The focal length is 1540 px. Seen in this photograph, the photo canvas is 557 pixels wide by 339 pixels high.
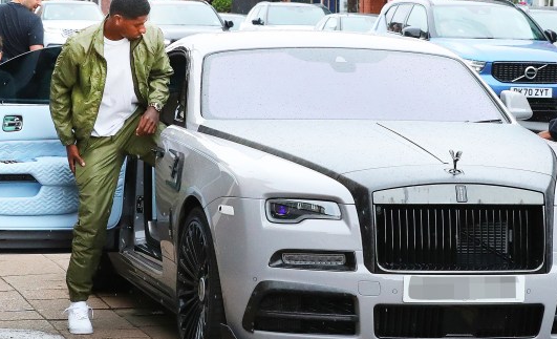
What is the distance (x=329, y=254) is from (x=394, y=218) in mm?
310

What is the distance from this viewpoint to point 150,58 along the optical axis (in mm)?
8005

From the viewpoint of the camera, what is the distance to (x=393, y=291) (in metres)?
6.39

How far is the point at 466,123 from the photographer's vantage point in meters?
7.66

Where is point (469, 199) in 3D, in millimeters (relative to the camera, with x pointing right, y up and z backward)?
(801, -128, -6441)

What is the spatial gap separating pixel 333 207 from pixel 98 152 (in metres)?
1.84

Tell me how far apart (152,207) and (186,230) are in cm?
131

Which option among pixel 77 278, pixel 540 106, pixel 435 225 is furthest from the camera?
pixel 540 106

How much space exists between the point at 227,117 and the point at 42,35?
545 cm

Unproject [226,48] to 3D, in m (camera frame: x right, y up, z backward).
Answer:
(-0.28, 0.64, -8.13)

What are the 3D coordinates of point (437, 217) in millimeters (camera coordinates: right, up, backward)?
(670, -203, -6457)

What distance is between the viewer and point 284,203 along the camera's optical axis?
6.51m

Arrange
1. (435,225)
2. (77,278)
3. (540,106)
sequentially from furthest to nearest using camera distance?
(540,106)
(77,278)
(435,225)

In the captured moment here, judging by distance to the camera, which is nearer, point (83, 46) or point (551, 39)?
point (83, 46)

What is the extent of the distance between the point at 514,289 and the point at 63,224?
281cm

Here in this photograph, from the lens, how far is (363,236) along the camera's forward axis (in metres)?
6.40

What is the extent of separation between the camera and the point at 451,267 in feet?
21.2

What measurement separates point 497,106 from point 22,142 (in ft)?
8.31

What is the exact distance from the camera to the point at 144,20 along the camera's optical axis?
788cm

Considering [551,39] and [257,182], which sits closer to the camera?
[257,182]

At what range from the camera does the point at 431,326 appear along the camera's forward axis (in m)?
6.50

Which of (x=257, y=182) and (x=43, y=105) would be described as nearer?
(x=257, y=182)

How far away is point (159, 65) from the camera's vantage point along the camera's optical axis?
8046 mm
